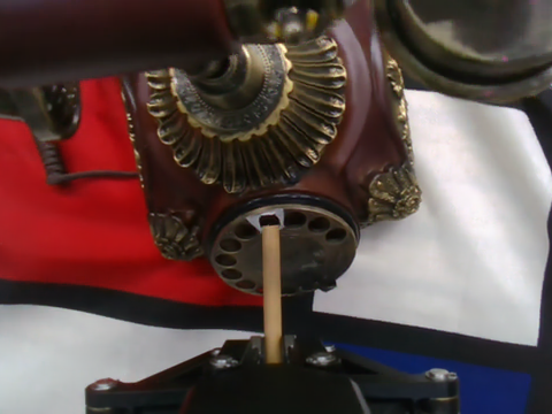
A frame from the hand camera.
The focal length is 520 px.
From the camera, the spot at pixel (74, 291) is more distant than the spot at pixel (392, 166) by eight centimetres.
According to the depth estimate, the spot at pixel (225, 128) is twenty-two centimetres from the camera.
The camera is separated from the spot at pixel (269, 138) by twenty-four centimetres.
